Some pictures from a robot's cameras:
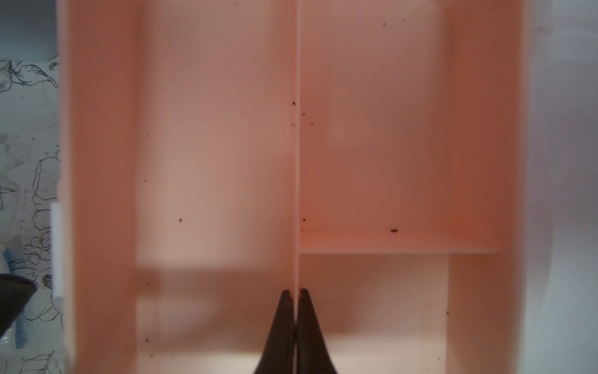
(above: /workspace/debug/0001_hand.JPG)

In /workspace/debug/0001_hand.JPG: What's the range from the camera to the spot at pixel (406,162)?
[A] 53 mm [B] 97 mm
B
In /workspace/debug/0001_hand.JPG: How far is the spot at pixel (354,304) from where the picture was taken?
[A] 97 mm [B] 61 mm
A
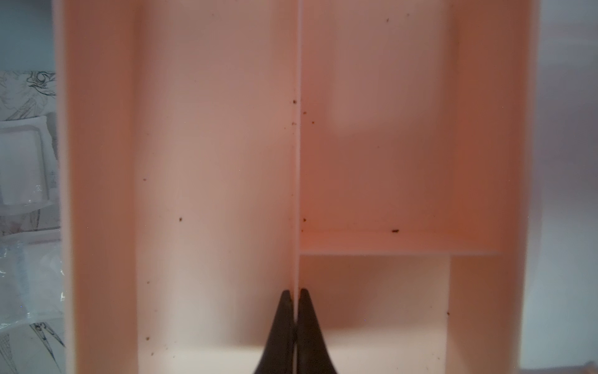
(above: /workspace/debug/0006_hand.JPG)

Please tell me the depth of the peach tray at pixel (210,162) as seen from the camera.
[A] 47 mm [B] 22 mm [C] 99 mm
C
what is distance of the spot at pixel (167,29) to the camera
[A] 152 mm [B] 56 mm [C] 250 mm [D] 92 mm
D
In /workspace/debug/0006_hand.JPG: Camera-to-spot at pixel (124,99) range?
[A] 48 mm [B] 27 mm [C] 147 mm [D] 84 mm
D
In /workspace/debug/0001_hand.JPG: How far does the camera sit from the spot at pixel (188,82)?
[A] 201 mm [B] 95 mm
B
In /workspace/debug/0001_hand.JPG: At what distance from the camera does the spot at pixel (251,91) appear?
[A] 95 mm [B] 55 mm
A
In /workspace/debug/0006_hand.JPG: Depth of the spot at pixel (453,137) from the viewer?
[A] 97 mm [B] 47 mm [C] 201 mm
A
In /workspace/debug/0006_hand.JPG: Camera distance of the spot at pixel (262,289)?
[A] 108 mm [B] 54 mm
A
